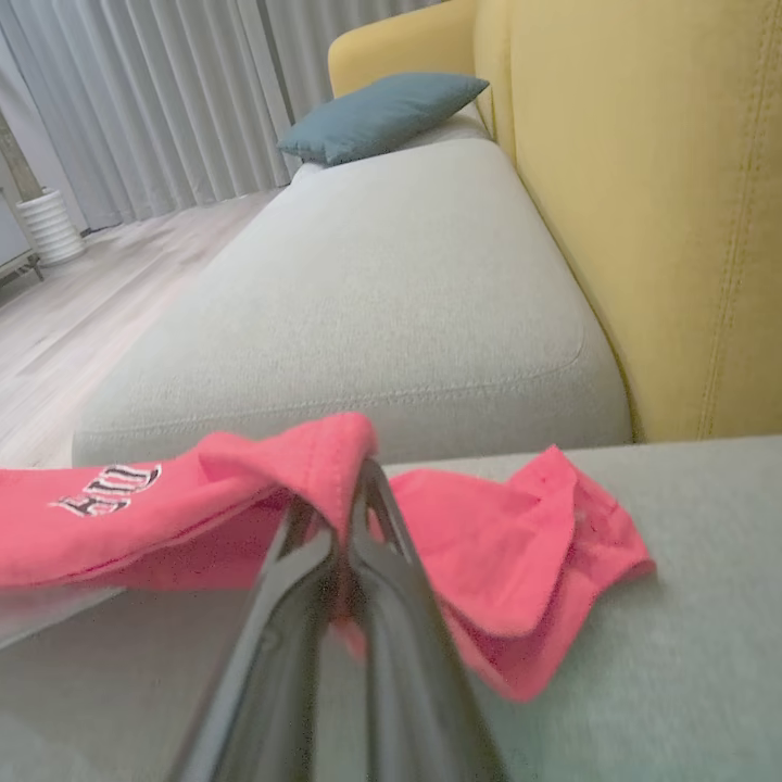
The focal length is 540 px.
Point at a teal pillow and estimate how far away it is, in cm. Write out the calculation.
Location: (363, 123)
Opposite edges: (293, 154), (472, 77)
Span in the image = √((472 - 293)² + (154 - 77)²) = 195 px
Physical span ≈ 51.9 cm
Depth = focal length · physical span / span in the image = 540 · 51.9 / 195 = 143.7 cm
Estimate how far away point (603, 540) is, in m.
0.222
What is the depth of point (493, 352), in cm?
46.0
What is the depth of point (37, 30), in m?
3.156
